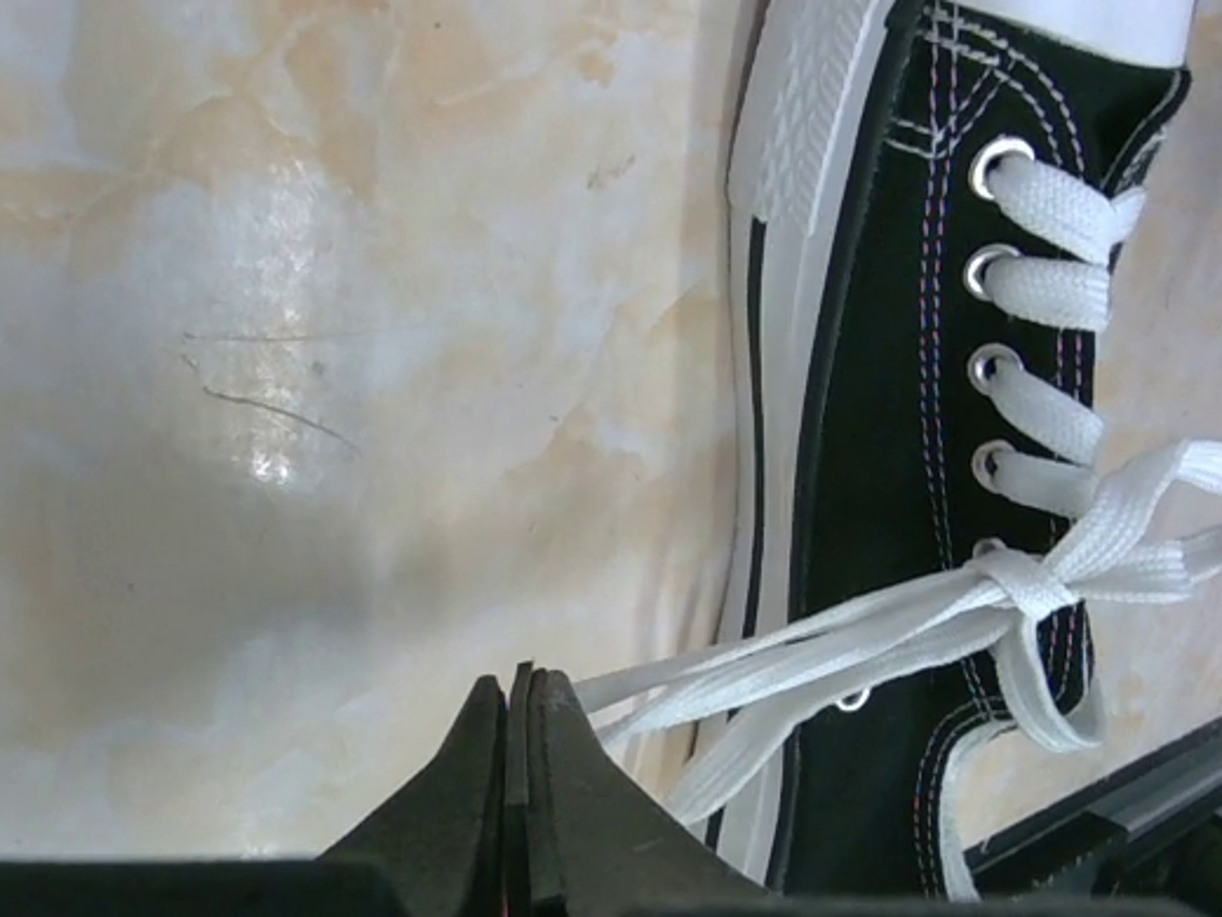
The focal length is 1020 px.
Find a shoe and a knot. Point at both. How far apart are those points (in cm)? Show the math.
Shoe: pixel (952, 123), depth ≈ 15.9 cm
Knot: pixel (1016, 570), depth ≈ 16.9 cm
Difference across the image ≈ 7.2 cm
Depth difference = 16.9 − 15.9 = 1.0 cm
Straight-line distance = √(difference across the image² + depth difference²) = √(7.2² + 1.0²) = 7.3 cm
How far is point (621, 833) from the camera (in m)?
0.09
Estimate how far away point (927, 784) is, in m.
0.23
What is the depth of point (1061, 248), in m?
0.17
